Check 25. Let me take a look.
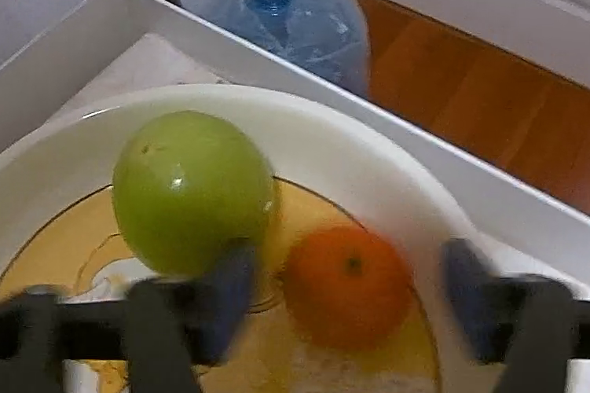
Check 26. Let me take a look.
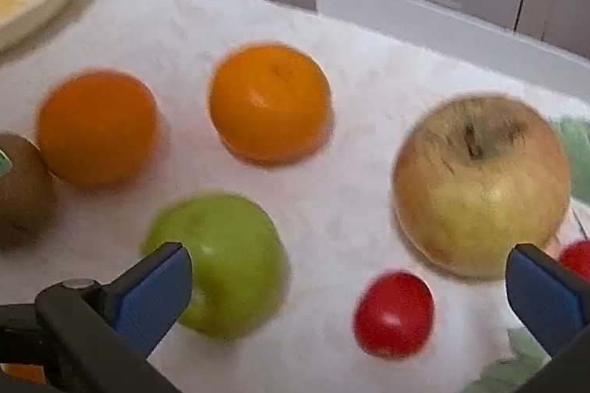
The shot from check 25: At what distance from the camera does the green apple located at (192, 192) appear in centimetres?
16.4cm
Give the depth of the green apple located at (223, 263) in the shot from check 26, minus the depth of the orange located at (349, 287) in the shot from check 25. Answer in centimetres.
2.9cm
